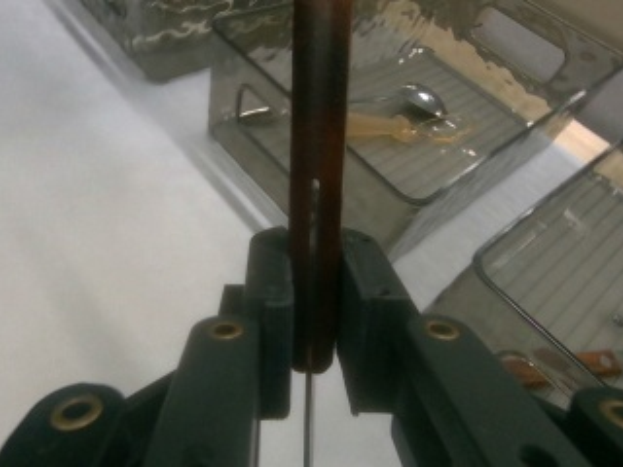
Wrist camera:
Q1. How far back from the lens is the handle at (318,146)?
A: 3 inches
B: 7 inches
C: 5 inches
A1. A

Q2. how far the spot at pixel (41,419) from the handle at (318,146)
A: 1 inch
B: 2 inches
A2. B

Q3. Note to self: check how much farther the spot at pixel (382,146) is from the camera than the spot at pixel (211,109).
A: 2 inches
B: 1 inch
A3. A

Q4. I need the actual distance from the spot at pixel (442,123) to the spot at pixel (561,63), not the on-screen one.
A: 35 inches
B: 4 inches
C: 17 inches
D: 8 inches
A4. B

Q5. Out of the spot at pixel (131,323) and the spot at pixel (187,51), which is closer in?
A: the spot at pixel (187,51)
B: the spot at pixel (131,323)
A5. B

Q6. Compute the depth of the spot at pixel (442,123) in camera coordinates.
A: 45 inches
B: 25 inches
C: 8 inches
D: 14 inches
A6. D

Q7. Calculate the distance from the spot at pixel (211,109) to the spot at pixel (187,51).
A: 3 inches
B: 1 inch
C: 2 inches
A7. A

